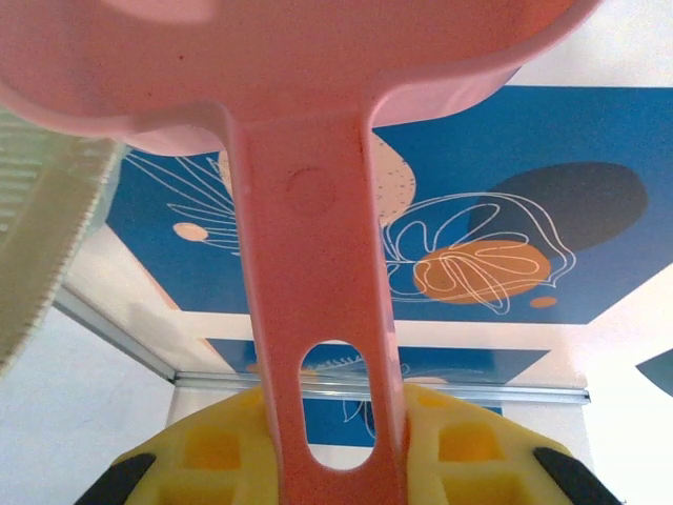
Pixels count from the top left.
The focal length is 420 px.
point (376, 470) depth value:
7 cm.
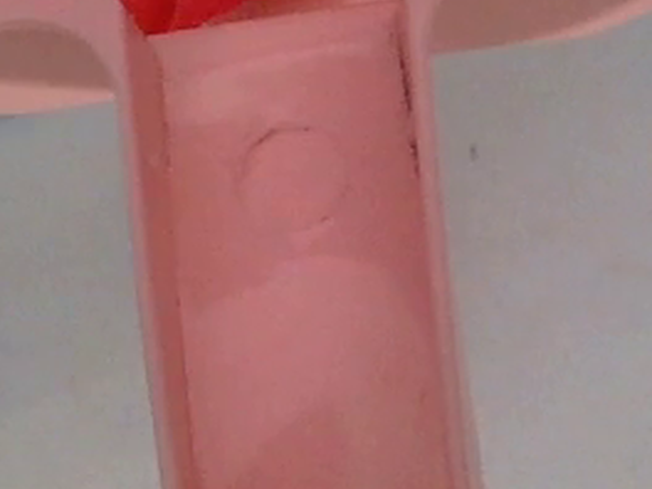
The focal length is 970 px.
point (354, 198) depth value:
8 cm.
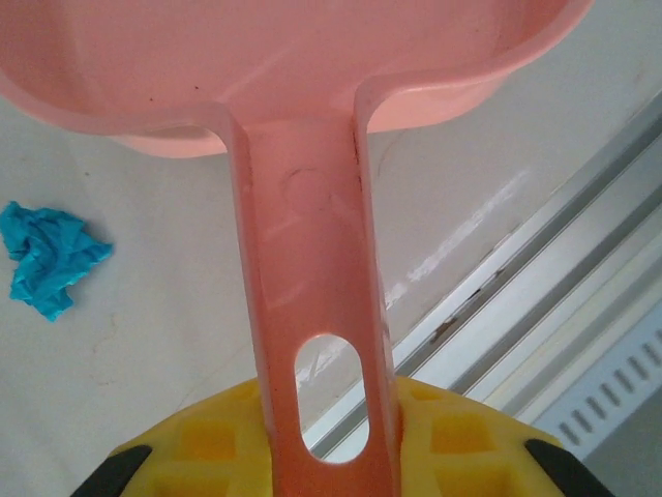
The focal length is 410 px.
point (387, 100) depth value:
8 cm.
